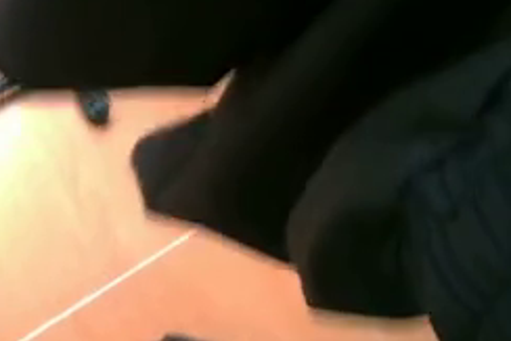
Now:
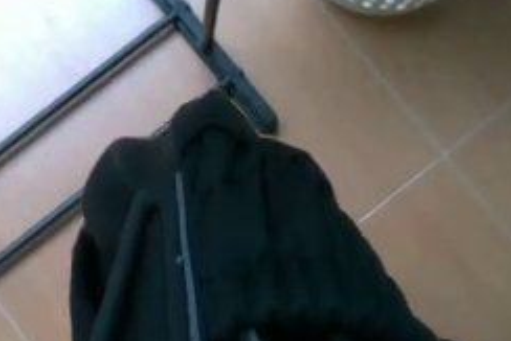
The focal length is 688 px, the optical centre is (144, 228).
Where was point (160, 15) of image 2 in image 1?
out of view
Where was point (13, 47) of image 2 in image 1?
out of view
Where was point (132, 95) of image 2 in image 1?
out of view
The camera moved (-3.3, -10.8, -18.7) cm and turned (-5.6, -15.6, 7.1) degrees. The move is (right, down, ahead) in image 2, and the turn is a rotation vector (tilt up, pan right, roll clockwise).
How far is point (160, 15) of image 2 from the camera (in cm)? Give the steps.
In image 1: out of view, so can't triangulate
Depth ≈ 128.4 cm
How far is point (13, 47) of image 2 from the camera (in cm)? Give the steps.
In image 1: out of view, so can't triangulate
Depth ≈ 127.9 cm
